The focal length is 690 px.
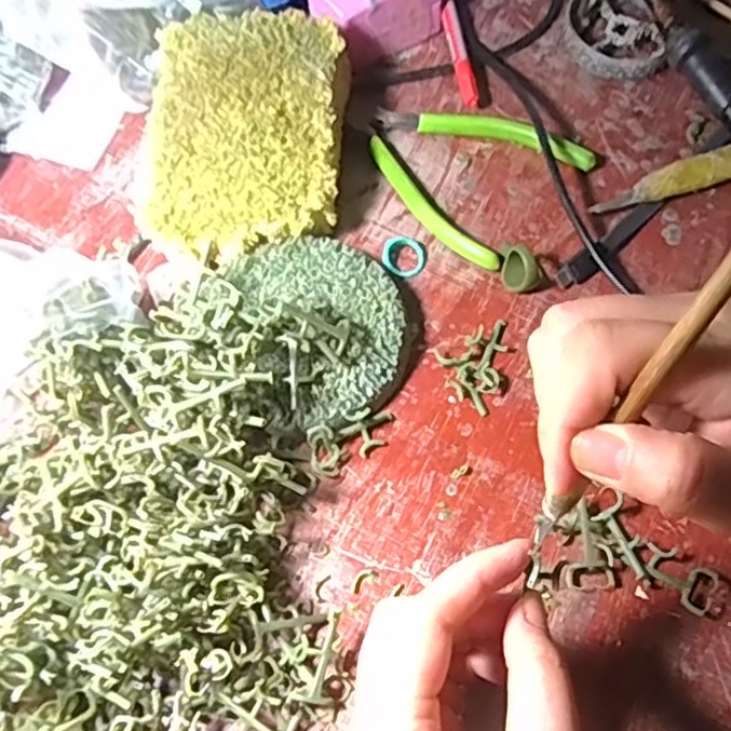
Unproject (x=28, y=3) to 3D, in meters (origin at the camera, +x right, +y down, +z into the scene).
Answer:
(-0.162, -0.172, 0.408)

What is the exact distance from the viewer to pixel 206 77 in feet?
1.295

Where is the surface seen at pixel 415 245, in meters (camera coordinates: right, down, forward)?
(0.029, -0.061, 0.389)

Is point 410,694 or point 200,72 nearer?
point 410,694

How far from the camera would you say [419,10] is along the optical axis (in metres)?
0.452

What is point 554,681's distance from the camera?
198 mm

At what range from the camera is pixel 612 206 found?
0.389 metres

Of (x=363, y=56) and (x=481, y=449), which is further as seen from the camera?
(x=363, y=56)

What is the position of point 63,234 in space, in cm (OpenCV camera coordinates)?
(-16.0, -6.5, 41.9)

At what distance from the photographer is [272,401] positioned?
330 mm

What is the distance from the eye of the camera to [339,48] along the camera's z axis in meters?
0.409

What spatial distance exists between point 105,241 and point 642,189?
0.968 feet

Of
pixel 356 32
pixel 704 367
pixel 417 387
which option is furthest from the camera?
pixel 356 32

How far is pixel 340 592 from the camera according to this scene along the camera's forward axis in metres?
0.302

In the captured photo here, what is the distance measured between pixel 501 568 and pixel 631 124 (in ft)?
1.017

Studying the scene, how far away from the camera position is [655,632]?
0.278m

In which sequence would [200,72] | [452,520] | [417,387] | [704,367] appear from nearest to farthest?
[704,367]
[452,520]
[417,387]
[200,72]

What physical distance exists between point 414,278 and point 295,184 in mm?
74

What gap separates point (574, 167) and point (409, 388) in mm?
165

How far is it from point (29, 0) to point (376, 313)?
0.767ft

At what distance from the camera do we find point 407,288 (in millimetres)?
380

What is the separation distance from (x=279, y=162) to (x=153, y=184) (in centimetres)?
6.3

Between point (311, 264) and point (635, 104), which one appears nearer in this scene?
point (311, 264)
